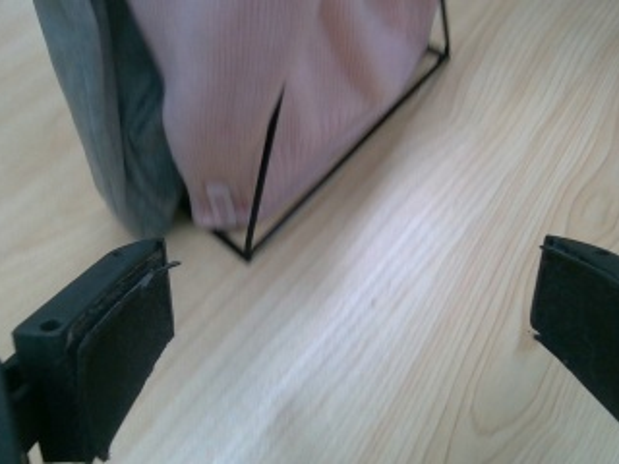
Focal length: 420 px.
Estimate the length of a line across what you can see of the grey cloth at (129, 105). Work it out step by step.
Actual size ≈ 3.6 cm
Endpoints: (76, 125), (160, 95)
Apparent size = √((160 - 76)² + (125 - 95)²) = 89 px
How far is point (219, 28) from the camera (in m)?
0.135
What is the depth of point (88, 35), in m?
0.141
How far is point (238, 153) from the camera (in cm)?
17.9
